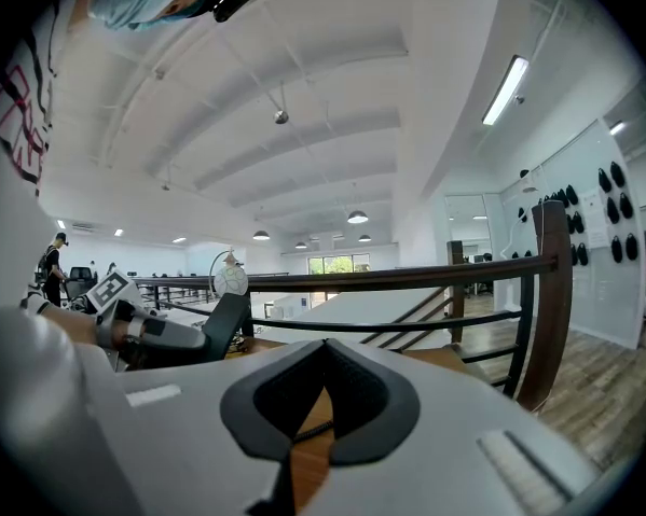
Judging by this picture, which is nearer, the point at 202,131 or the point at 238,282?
the point at 238,282

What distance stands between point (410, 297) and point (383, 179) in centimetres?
390.9

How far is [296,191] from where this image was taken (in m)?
5.07

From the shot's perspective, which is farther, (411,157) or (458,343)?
(411,157)

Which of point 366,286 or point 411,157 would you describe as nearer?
point 366,286

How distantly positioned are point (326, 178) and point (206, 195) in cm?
408.9

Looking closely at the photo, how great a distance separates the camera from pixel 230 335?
0.592ft

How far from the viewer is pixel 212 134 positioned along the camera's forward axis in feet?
8.56

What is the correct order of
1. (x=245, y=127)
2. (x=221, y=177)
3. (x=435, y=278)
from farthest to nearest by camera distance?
(x=221, y=177) → (x=245, y=127) → (x=435, y=278)

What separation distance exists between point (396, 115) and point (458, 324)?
371.0 cm

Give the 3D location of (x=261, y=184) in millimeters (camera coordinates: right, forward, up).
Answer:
(-1892, 4640, 2262)

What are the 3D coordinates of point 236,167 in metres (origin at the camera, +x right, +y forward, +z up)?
(-2.291, 3.753, 2.414)

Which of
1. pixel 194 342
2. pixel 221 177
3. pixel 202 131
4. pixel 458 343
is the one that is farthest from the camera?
pixel 221 177

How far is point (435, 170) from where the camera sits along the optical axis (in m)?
1.73

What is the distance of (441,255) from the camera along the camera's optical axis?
104.16 inches

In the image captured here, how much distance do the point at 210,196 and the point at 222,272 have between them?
591.3cm

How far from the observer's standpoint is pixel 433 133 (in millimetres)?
1438

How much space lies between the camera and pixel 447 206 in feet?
8.92

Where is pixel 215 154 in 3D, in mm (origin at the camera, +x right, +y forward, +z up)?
(-2644, 3210, 2549)

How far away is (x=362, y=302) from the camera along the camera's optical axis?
7.004 feet

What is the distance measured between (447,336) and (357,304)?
1255 millimetres

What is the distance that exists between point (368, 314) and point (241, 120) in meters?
4.12

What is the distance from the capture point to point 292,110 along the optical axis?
7.830 ft
